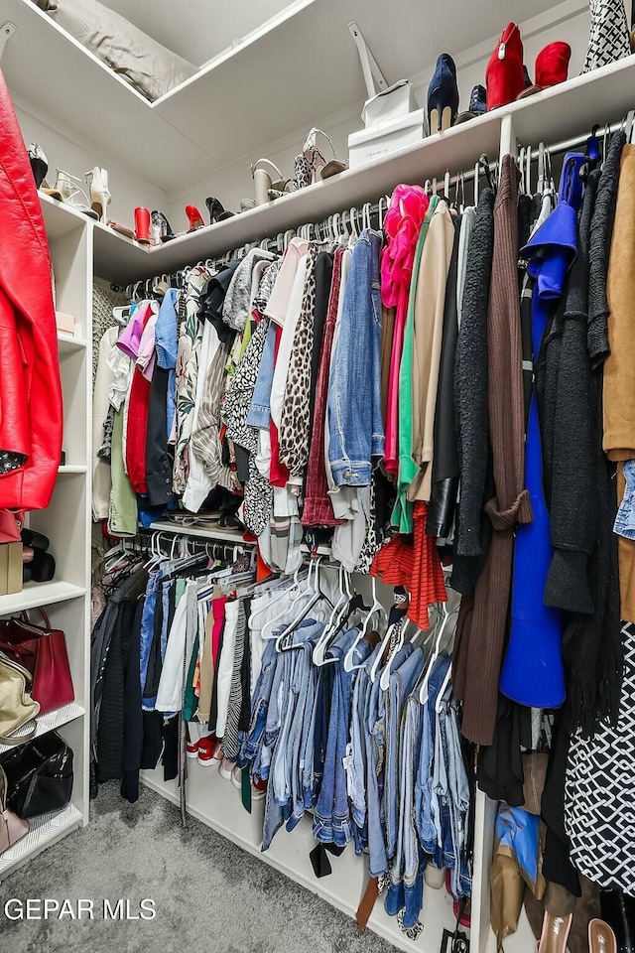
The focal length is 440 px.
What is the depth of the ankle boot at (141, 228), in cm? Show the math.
Edges: (141, 206), (143, 244)
True size across the view: about 15.0 cm
Size in pixels = sqrt((143 - 141)^2 + (244 - 206)^2) = 38 px
Distance from the camera = focal length * true size / size in pixels = 440 * 15.0 / 38 = 173.7 cm
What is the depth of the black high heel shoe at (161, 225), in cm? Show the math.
Edges: (157, 210), (157, 245)
True size across the view: about 14.4 cm
Size in pixels = 245 - 210 = 35 px
Distance from the camera = focal length * true size / size in pixels = 440 * 14.4 / 35 = 181.0 cm
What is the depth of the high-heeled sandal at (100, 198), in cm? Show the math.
Edges: (96, 167), (104, 223)
True size across the view: about 21.1 cm
Size in pixels = sqrt((104 - 96)^2 + (223 - 167)^2) = 57 px
Distance from the camera = focal length * true size / size in pixels = 440 * 21.1 / 57 = 162.9 cm
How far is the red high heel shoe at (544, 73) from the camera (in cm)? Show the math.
Edges: (569, 44), (518, 98)
True size across the view: about 17.5 cm
Size in pixels = sqrt((569 - 518)^2 + (98 - 44)^2) = 74 px
Distance from the camera = focal length * true size / size in pixels = 440 * 17.5 / 74 = 104.1 cm
